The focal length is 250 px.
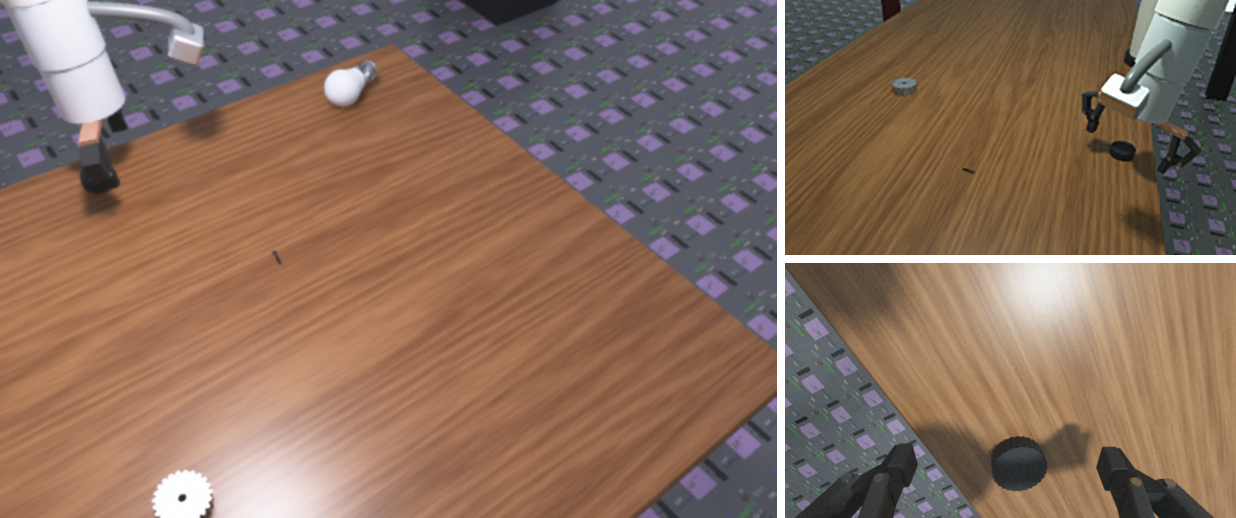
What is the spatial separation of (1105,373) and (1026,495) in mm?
105

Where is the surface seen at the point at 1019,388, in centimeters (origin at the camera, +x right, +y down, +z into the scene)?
(0.5, -0.1, 15.1)

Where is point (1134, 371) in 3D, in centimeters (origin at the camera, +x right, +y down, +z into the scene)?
(7.6, -1.1, 15.8)

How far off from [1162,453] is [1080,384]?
0.301 ft

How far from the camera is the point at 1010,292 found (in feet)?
0.42

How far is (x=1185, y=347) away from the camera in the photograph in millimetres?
156

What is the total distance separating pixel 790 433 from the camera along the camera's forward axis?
1.03 metres

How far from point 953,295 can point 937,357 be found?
0.110 feet

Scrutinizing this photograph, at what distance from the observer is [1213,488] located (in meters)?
0.21

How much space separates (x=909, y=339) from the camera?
0.13 m

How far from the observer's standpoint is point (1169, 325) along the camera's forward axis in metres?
0.15

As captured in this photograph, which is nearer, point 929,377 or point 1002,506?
point 929,377

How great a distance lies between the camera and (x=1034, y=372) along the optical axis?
0.15m

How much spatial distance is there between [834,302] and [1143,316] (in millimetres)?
162

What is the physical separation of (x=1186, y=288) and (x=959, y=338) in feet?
0.42

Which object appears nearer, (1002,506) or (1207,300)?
(1207,300)

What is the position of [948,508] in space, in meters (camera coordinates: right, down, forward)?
(-0.334, 0.635, 1.315)

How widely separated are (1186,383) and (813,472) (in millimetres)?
1450

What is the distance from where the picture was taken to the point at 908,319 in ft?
0.42

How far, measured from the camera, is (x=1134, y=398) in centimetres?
16.5
